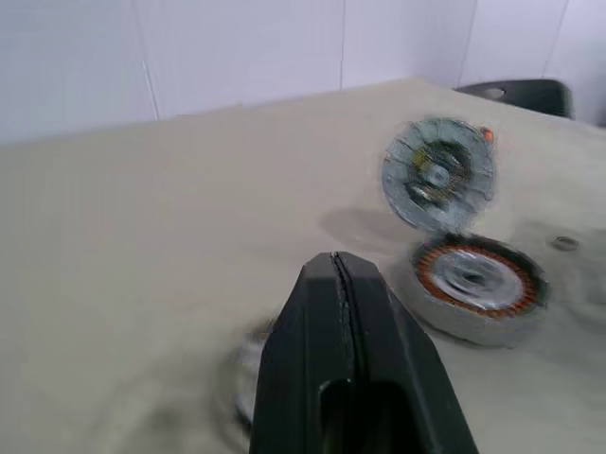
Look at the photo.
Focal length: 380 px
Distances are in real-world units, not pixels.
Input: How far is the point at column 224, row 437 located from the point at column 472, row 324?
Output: The direct distance between the point at column 224, row 437 and the point at column 472, row 324 works out to 150 millimeters.
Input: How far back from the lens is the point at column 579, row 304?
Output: The depth of the point at column 579, row 304 is 247 millimeters.
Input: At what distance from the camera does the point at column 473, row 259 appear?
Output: The distance from the camera to the point at column 473, row 259 is 262 millimeters.
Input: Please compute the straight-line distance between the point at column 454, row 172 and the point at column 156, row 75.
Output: A straight line from the point at column 454, row 172 to the point at column 156, row 75 would be 498 millimeters long.
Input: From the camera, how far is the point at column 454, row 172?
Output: Relative to the camera, the point at column 454, row 172 sits at a depth of 275 millimeters.
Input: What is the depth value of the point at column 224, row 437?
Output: The distance between the lens and the point at column 224, row 437 is 176 millimeters.
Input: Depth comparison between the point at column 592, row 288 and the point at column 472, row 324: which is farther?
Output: Checking the point at column 592, row 288 against the point at column 472, row 324, the farther from the camera turns out to be the point at column 592, row 288.
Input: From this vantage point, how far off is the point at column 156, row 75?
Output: The depth at the point at column 156, row 75 is 579 millimeters.
